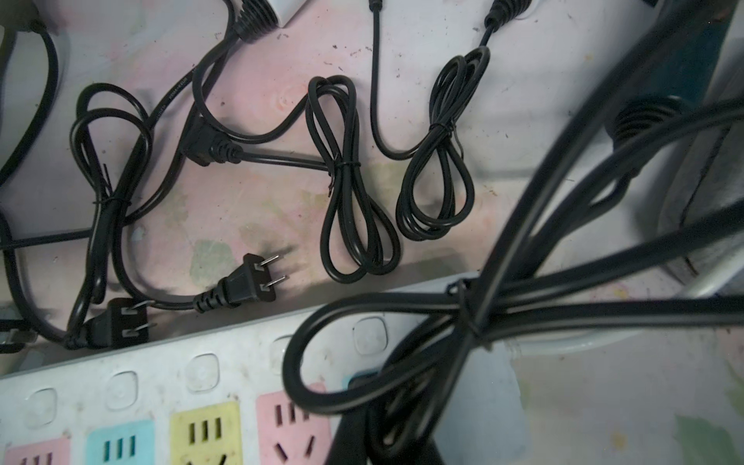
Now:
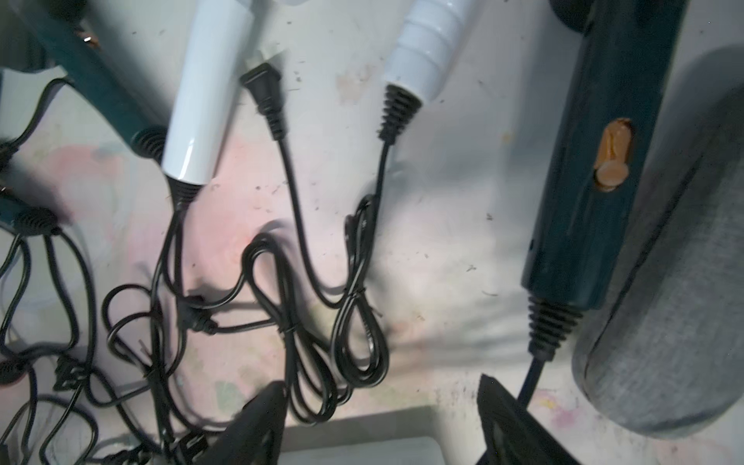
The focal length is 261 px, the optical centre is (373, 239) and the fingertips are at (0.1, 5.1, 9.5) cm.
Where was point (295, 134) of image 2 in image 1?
[390, 13]
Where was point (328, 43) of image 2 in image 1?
out of view
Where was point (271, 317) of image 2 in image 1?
[321, 157]
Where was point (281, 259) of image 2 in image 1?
[353, 102]
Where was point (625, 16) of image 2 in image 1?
out of view
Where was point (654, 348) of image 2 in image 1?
out of view
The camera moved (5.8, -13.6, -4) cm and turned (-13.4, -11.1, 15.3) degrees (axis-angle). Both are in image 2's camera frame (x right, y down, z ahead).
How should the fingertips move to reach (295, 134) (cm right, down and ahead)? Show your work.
Same point in image 1: (390, 13)
Lens distortion: small
With the camera's turn undone = (390, 13) rotated by (13.4, 11.1, -15.3) degrees = (364, -130)
Disparity in y = -130 - 134 = -264 px
Pixels from centre = -130 - 239 = -369 px
Depth = (focal length * move down - pixels from centre * move ahead) / disparity = (261 * (-13.6) - (-369) * (-4)) / (-264) = (-3549.6 - 1476) / (-264) = -5025.6 / (-264) = 19.0 cm
Right of the camera ≈ -5.7 cm
Down from the camera ≈ -7.1 cm
From the fingertips = (right, down, depth) - fingertips = (-5.7, -7.1, 19.0) - (0.1, 5.1, 9.5) = (-5.8, -12.2, 9.5) cm
Would the fingertips close on that exact spot? no
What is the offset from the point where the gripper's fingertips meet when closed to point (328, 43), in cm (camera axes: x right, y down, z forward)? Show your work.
Same point in image 1: out of view, so can't triangulate
Depth ≈ 18.8 cm
Right of the camera ≈ -3.2 cm
Down from the camera ≈ -13.1 cm
From the fingertips = (right, down, depth) - fingertips = (-3.2, -13.1, 18.8) - (0.1, 5.1, 9.5) = (-3.3, -18.2, 9.3) cm
Would the fingertips close on that exact spot? no
